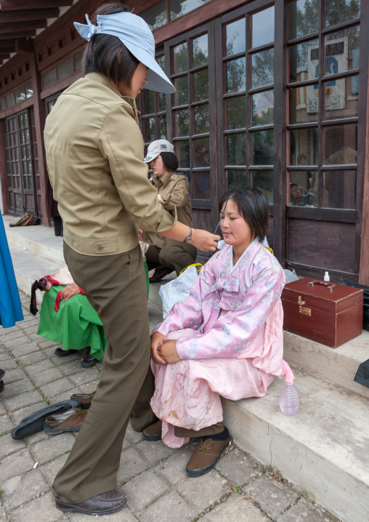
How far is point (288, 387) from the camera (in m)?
2.133
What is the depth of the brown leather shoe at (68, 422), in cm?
252.1
